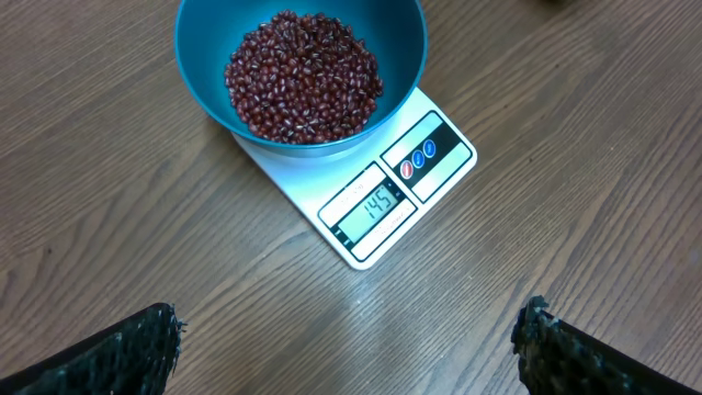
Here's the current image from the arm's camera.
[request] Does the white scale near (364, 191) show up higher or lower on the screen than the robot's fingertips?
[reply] higher
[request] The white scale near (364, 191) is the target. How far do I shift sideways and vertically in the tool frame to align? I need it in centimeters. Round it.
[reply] 1 to the right, then 5 down
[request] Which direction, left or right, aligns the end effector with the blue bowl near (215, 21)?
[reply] left
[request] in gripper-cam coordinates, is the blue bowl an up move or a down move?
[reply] up
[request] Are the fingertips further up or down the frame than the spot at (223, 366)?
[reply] up
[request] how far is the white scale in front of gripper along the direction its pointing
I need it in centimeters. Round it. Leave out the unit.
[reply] 20
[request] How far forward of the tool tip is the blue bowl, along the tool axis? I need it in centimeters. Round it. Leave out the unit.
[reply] 23
